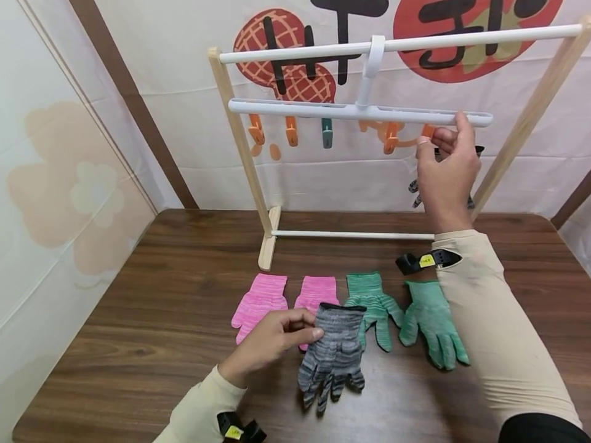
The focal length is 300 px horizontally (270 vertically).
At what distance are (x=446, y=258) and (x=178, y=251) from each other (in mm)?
599

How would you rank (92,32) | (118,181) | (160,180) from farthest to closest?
(160,180)
(118,181)
(92,32)

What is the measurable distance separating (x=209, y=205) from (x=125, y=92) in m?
0.351

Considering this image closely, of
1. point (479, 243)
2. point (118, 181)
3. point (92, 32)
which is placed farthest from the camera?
point (118, 181)

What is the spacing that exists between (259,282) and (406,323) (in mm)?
298

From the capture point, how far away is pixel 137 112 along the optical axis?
2.017 ft

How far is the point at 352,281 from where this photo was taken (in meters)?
0.619

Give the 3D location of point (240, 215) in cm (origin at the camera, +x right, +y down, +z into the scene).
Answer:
(-15.3, -2.0, 81.8)

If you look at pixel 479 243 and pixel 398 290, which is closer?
pixel 479 243

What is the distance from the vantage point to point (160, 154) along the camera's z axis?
0.693m

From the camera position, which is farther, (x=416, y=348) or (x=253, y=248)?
(x=253, y=248)

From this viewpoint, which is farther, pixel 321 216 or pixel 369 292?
pixel 321 216

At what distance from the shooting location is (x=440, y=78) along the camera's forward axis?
1.734 ft

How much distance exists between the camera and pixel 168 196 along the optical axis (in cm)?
82.2

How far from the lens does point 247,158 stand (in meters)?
0.514

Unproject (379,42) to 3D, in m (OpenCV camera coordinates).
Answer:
(0.098, -0.233, 0.349)

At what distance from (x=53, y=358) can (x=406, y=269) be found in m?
0.655

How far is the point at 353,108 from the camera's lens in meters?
0.420

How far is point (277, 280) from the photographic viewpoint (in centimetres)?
62.9

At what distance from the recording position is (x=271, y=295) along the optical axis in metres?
0.601

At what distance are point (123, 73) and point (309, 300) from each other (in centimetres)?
60.4

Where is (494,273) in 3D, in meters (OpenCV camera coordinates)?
(0.230, 0.067, 0.349)

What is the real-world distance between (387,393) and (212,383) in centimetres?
28.3
